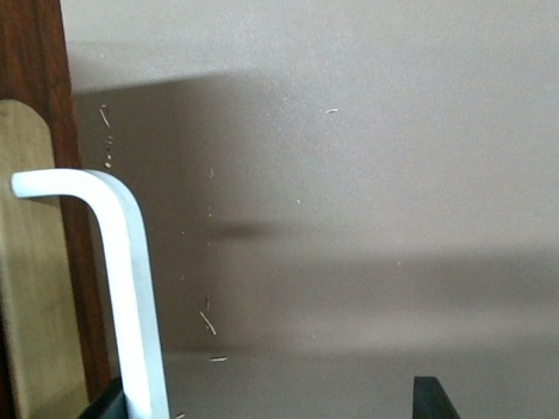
Can you tell how far the white handle seen at <137, 327> is from the camera?

~135 millimeters

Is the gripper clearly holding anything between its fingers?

No, nothing is clearly held between them.

Tell me the distance from the camera to the spot at <248, 2>.

~266 millimeters

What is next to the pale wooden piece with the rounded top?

A strip of dark reddish-brown wood is right next to it.

Along the viewing direction, how far away is the spot at <384, 218>?

~263 millimeters

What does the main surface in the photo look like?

It is a smooth, slightly shiny grey surface with small pale scraps scattered on it.

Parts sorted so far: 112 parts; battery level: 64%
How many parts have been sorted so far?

112 parts

does the spot at <200, 385> exceed 400 millimeters in distance from the camera
True or false?

false

